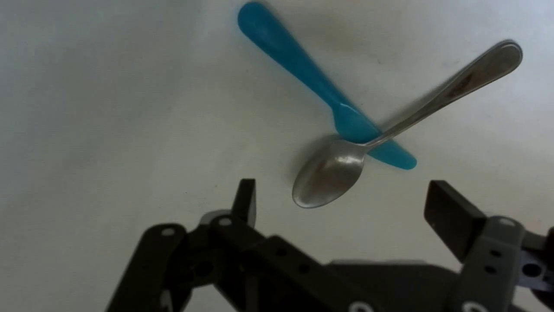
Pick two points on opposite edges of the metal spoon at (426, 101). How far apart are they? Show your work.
Actual size ≈ 19.4 cm
Edge pixels: (293, 199), (511, 40)
Size in the image = √((511 - 293)² + (199 - 40)²) = 270 px
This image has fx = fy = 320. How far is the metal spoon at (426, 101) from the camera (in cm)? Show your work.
Distance from the camera = focal length × actual size / size in the image = 320 × 19.4 / 270 = 23.0 cm
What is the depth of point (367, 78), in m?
0.23
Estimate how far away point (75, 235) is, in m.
0.26
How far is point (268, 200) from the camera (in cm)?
25.6
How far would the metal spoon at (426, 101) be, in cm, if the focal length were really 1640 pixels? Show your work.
Distance from the camera = focal length × actual size / size in the image = 1640 × 19.4 / 270 = 117.8 cm
